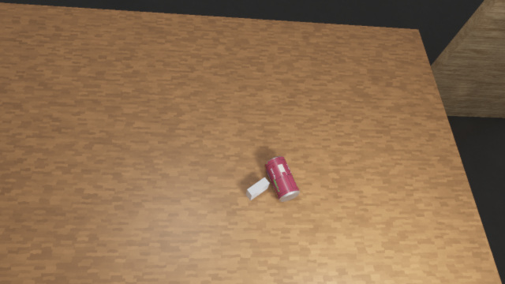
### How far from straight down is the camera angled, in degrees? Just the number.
29

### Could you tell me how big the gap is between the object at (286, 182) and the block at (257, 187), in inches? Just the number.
0.4

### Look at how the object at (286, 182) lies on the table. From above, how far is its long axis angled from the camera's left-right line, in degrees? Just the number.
69

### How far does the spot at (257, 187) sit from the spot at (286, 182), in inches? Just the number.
3.3

